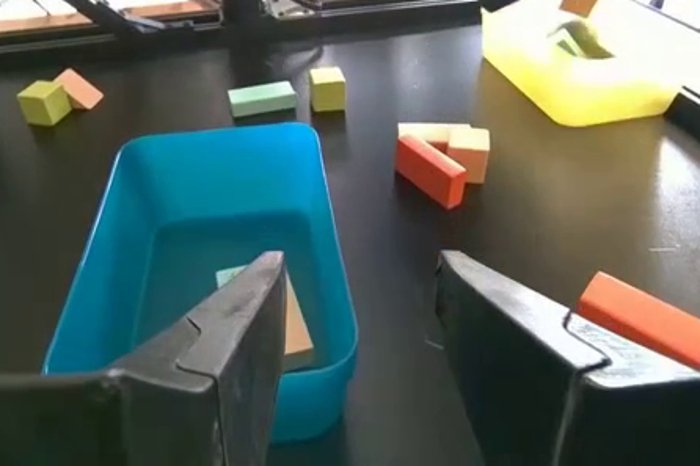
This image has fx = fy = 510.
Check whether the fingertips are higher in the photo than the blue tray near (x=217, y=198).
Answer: No.
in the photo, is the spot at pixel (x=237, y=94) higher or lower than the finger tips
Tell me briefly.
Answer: The spot at pixel (x=237, y=94) is higher in the photo.
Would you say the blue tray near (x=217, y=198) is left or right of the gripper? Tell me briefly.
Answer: From what I can see, left.
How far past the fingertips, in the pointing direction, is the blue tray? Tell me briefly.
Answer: I'd say 9.5 inches.
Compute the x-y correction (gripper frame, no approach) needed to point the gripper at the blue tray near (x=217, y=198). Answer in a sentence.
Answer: Move the gripper 3.3 inches to the left and 3.2 inches down.
